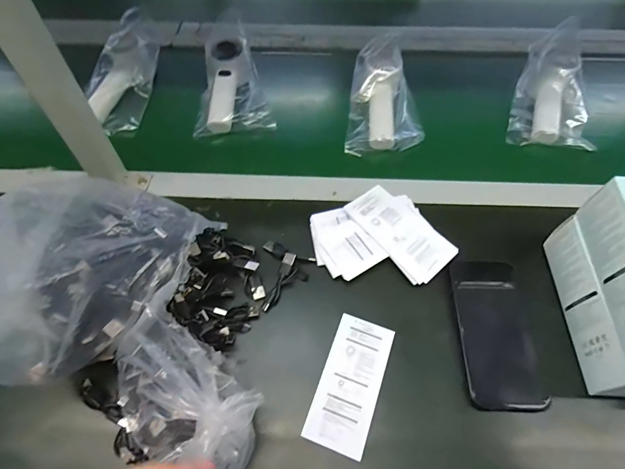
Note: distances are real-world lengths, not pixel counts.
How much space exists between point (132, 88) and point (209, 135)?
6.44 inches

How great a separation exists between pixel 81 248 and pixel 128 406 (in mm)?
141

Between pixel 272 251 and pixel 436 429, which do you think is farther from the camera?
pixel 272 251

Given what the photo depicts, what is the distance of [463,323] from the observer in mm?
376

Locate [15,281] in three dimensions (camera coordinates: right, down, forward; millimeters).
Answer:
(-236, 38, 295)

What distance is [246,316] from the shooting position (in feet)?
1.234

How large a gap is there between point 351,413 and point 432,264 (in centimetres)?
17.4

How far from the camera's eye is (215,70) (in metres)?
0.564

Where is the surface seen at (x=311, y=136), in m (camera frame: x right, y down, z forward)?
(-0.002, -0.151, 0.572)

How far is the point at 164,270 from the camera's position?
332 mm

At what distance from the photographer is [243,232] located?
16.90 inches

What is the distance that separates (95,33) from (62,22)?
95 millimetres

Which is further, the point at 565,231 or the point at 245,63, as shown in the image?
the point at 245,63

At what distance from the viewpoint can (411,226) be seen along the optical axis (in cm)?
42.6

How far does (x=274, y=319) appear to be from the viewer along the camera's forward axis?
38.3 cm

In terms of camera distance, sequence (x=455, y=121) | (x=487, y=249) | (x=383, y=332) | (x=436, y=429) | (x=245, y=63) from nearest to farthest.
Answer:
1. (x=436, y=429)
2. (x=383, y=332)
3. (x=487, y=249)
4. (x=245, y=63)
5. (x=455, y=121)

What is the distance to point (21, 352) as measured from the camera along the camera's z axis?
296 mm

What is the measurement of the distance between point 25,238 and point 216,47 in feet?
1.363

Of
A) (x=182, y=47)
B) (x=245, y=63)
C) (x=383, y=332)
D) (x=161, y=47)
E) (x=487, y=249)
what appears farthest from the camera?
(x=182, y=47)

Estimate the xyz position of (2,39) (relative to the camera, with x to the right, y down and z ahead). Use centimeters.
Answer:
(-25.5, -16.0, 30.6)

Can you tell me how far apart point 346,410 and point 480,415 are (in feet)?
0.395

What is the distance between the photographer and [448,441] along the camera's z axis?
329 mm

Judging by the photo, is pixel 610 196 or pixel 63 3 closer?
pixel 610 196
